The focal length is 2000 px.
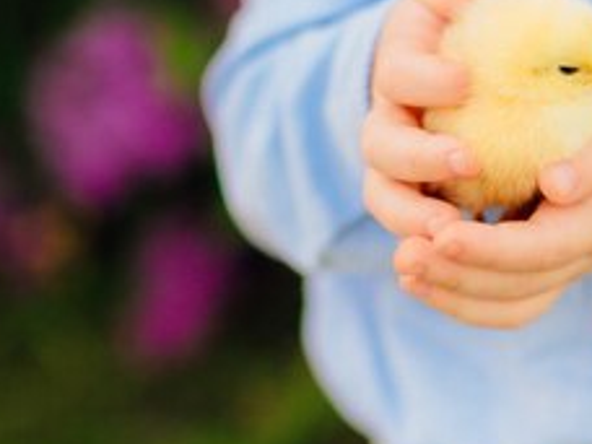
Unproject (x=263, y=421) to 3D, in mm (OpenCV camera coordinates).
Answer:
(-41, 253, 2554)

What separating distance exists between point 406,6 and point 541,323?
0.23m

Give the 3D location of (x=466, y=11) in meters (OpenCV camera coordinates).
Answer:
(0.08, -0.10, 0.96)

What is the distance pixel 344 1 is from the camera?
119 centimetres

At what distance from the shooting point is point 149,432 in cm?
265

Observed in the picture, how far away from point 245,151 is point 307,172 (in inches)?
2.3

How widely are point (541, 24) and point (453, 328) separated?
1.13 feet

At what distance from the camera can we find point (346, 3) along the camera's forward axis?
46.8 inches

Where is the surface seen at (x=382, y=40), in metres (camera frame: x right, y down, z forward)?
(0.04, -0.09, 1.03)

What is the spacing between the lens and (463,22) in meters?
0.96

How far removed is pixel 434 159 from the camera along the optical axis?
92cm

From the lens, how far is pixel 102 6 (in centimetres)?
239

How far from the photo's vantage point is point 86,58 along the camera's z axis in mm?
2360

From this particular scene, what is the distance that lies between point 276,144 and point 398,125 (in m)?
0.23

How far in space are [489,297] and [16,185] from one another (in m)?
1.92

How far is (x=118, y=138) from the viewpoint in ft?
7.71

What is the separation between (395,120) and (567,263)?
0.11 m

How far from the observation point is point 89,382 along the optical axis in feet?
8.98
